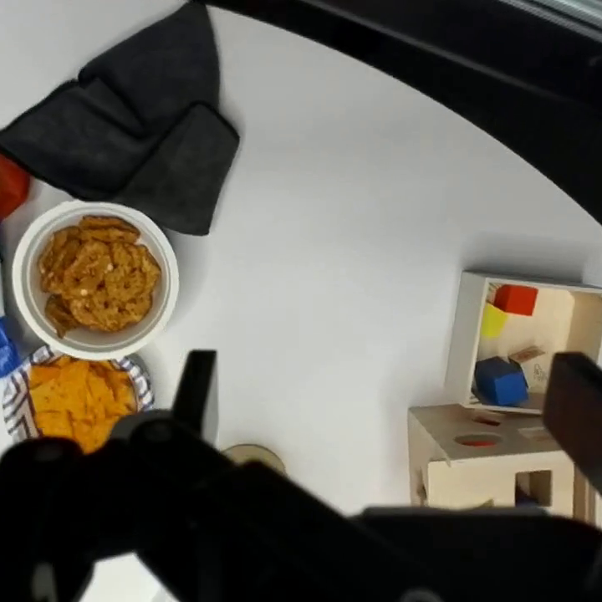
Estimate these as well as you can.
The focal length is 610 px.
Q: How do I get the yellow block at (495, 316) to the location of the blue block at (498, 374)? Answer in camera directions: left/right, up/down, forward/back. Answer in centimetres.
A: 0.0 cm to the right; 6.0 cm down; 0.8 cm back
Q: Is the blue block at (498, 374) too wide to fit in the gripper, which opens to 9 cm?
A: no
